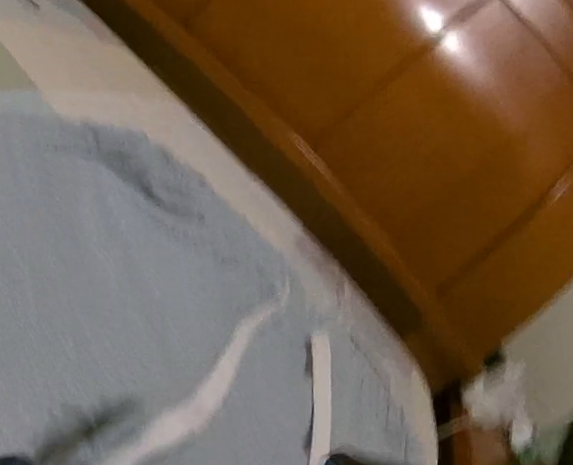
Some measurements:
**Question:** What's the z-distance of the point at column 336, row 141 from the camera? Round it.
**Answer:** 70 cm

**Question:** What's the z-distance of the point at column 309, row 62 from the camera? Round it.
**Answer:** 70 cm

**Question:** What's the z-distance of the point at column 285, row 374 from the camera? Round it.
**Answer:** 35 cm

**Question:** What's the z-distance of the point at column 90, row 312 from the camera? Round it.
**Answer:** 26 cm

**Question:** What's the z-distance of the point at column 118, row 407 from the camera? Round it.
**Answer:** 22 cm

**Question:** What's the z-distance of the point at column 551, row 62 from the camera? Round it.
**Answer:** 67 cm

